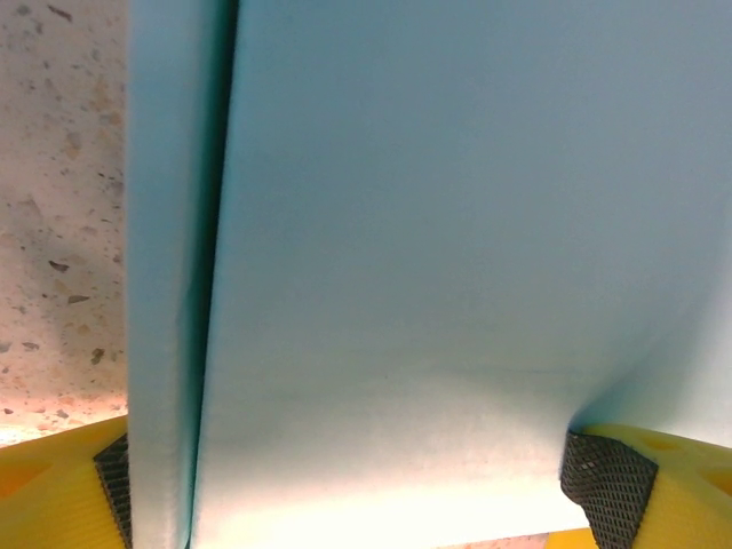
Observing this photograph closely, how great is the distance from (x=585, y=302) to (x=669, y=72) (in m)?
0.04

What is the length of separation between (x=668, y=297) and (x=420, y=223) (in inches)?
2.01

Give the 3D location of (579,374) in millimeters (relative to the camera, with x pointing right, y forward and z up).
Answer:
(40, 83, -19)

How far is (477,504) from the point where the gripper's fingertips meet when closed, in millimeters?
27

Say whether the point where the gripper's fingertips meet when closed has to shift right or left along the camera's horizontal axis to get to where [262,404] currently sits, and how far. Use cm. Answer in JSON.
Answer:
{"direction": "left", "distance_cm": 1.8}

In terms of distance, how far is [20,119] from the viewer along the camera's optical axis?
0.238 ft

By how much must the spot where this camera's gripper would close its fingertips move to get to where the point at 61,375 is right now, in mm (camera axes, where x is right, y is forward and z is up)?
(-67, 2, 12)

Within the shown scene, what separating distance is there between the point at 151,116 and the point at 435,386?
0.06 metres

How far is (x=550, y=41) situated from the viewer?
5.7 centimetres

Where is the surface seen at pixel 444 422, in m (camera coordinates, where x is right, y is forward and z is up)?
(0.014, 0.081, -0.027)

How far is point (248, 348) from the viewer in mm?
66

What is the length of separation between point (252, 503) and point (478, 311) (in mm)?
53

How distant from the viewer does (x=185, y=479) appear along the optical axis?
7.4 cm

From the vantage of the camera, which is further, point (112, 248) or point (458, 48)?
point (112, 248)

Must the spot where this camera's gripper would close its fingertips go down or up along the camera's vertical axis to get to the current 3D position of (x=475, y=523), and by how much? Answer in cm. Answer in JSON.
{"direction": "down", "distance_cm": 2.1}

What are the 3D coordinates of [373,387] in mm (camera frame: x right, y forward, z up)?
(1, 74, -19)

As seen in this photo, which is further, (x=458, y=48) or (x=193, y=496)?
(x=193, y=496)

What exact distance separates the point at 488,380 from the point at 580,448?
1.14 inches

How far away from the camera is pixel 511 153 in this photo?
0.203ft

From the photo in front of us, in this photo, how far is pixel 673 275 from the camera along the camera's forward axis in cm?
7.8

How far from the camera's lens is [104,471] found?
7.1 centimetres

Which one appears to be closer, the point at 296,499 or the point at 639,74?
the point at 639,74

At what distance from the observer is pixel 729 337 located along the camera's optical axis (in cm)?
8.9

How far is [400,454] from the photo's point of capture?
3.25 inches

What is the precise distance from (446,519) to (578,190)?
72 millimetres
